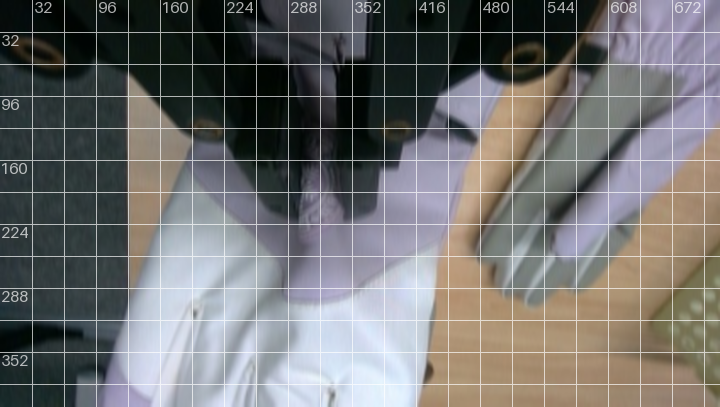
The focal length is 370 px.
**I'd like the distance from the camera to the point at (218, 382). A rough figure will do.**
Close to 0.11 metres.

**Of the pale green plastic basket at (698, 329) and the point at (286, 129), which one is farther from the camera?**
The pale green plastic basket at (698, 329) is more distant.

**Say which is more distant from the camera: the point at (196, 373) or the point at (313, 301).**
I'd go with the point at (196, 373).

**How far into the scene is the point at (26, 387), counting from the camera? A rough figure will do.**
I'd say 1.12 metres.

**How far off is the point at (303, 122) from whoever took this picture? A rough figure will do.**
Maybe 0.09 metres.

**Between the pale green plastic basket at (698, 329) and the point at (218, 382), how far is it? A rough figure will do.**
It comes to 0.41 metres.

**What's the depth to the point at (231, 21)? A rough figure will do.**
I'd estimate 0.07 metres.

